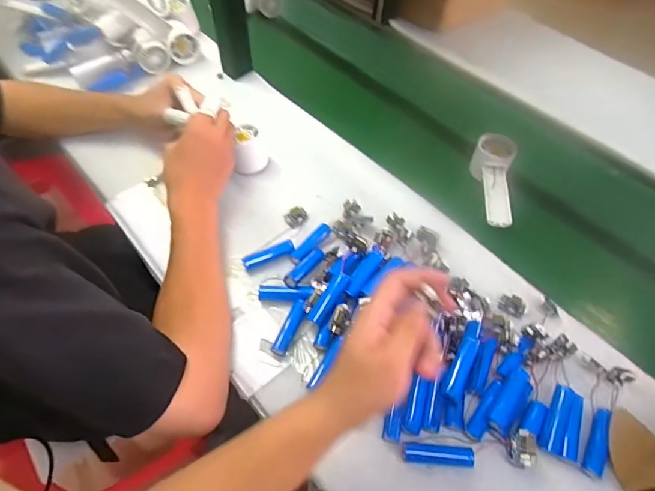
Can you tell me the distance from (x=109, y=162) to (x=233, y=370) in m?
0.438

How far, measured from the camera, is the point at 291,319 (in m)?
0.473

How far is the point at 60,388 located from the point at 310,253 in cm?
28.3

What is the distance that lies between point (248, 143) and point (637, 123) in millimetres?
770

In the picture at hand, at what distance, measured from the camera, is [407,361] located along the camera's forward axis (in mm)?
295

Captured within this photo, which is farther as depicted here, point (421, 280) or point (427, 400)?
point (427, 400)

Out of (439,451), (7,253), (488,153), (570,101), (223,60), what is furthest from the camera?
(570,101)

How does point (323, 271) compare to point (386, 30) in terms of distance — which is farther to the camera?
point (386, 30)

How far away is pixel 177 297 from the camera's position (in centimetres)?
42.8

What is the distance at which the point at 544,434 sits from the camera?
1.297 feet

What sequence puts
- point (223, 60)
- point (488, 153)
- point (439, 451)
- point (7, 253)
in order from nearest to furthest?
point (7, 253)
point (439, 451)
point (488, 153)
point (223, 60)

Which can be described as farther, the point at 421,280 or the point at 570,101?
the point at 570,101

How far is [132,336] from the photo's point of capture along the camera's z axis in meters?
0.354

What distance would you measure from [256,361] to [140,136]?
41.2 centimetres

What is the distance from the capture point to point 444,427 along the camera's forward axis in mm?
405

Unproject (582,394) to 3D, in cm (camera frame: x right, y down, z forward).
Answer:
(26.0, 15.2, 41.0)

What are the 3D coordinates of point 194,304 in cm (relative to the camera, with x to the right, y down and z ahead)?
(-13.2, 5.9, 42.2)

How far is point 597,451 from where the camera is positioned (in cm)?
38.4

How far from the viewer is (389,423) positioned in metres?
0.405

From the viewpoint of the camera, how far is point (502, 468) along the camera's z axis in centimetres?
38.7

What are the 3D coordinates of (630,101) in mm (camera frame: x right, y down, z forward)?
(602, -286, 792)

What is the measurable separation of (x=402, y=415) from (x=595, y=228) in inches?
27.39

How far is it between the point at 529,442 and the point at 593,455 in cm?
6.9
